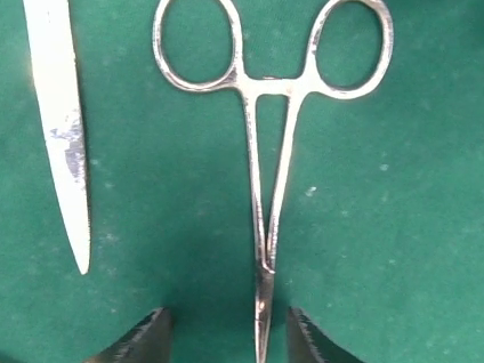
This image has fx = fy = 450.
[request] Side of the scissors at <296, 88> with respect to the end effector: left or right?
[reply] right
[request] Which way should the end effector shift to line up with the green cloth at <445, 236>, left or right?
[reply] right
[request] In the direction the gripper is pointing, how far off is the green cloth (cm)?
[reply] 2.0 cm
